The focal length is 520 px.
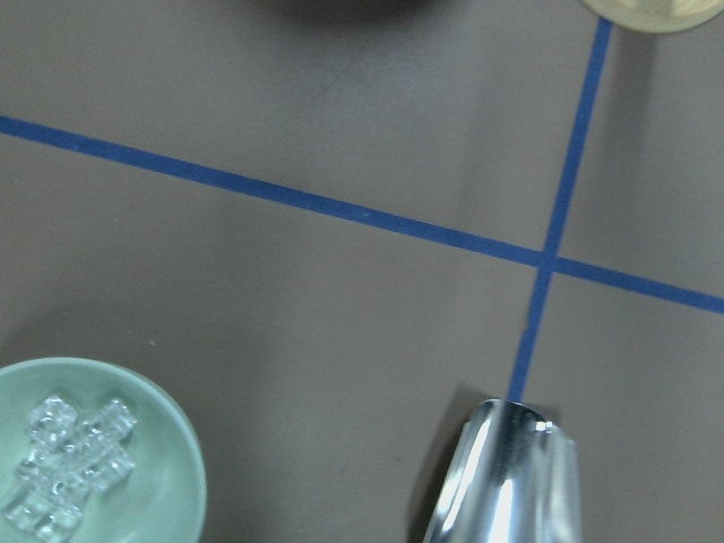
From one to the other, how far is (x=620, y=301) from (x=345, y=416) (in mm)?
190

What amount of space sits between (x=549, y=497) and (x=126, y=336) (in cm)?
26.7

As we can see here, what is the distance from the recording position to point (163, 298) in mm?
306

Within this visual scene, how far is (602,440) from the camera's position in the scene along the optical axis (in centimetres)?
33.5

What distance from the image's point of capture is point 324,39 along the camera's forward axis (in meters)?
0.316

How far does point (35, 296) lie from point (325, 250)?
167mm

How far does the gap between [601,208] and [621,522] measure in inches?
7.97

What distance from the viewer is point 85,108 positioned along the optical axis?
30.1 centimetres

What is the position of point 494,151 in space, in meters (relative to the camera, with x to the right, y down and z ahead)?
(0.082, -0.074, 0.328)

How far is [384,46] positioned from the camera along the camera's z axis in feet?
1.050

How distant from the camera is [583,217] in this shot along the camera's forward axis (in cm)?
33.4

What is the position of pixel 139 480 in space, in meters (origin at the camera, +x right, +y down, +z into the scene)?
(-0.129, 0.121, 0.301)

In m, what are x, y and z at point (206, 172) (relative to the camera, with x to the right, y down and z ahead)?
(-0.093, -0.057, 0.309)

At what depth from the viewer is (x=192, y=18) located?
30.8cm

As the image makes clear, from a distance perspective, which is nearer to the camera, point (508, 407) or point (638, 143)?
point (508, 407)

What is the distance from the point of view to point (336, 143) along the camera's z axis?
0.317m

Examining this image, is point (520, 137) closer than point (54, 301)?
No

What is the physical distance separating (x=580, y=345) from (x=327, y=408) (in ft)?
0.542

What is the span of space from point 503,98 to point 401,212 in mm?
97

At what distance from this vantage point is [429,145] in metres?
0.323

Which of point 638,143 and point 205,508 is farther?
point 638,143
